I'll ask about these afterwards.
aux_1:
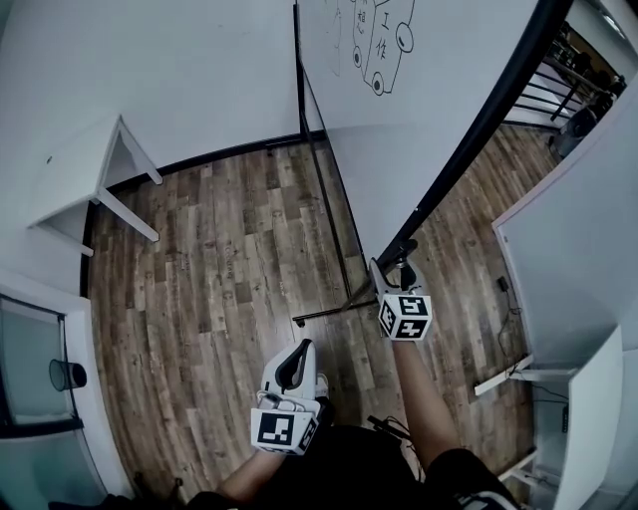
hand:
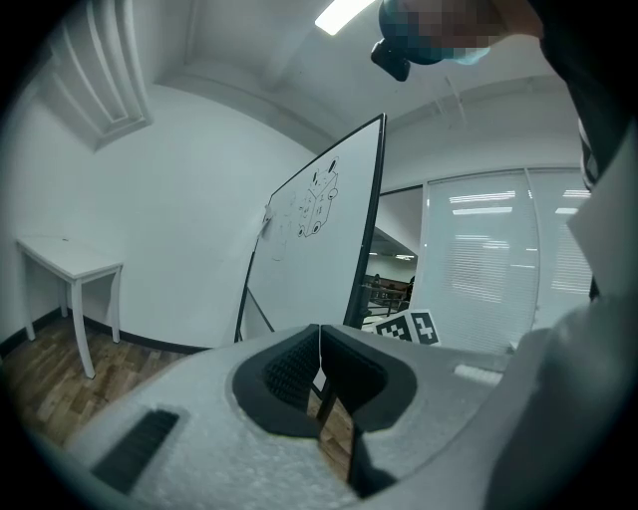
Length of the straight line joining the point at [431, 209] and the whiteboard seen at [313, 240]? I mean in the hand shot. 61.9 in
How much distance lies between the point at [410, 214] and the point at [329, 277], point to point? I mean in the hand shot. 89.6 in
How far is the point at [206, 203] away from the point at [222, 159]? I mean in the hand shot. 18.0 in
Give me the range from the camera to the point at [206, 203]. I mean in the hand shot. 44.0 in
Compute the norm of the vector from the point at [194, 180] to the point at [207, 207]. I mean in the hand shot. 11.4 in
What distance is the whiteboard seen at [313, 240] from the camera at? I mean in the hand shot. 21.2 in
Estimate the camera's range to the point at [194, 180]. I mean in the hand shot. 40.8 in
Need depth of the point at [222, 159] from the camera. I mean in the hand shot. 45.2 in
